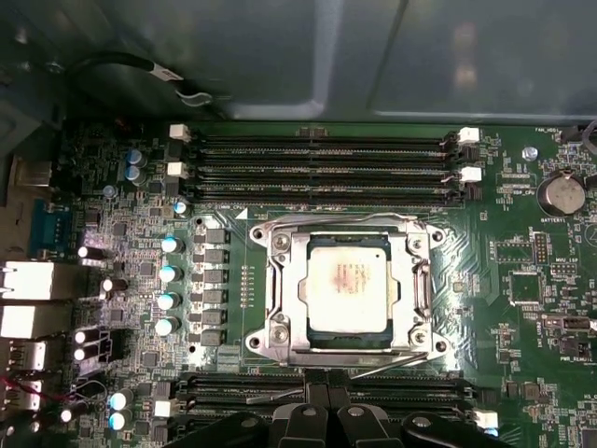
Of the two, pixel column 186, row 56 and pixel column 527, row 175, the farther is pixel column 527, row 175.
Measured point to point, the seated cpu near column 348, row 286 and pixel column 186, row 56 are 128mm apart.
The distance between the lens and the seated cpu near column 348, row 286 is 183mm.
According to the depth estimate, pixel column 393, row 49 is 143mm from the camera.
